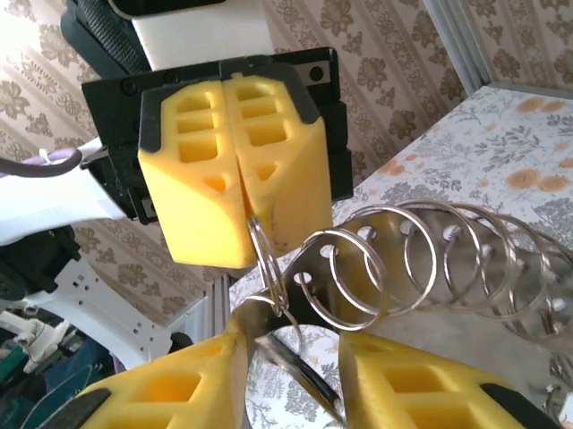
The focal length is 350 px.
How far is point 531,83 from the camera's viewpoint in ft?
2.145

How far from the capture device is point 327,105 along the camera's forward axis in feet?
0.505

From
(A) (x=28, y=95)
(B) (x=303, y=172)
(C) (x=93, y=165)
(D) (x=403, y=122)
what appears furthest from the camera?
(D) (x=403, y=122)

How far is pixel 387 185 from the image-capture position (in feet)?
2.280

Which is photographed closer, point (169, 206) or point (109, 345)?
point (169, 206)

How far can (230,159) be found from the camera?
86 mm

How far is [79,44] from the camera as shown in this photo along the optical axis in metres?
0.200

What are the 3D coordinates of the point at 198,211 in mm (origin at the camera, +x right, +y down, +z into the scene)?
(-21, -1, 81)

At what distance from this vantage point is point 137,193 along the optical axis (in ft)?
0.508

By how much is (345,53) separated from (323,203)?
0.693 m

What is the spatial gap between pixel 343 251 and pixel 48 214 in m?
0.294

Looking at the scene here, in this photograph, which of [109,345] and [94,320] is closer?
[94,320]

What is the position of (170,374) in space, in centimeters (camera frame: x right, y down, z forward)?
(-2.4, 3.2, 7.0)

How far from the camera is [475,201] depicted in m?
0.524

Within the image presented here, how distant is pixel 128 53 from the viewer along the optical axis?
18.7 cm

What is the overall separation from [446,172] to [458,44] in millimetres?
309

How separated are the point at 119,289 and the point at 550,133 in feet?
2.994

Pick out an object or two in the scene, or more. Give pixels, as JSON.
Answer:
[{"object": "key", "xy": [300, 376]}, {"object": "keyring", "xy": [267, 259]}]
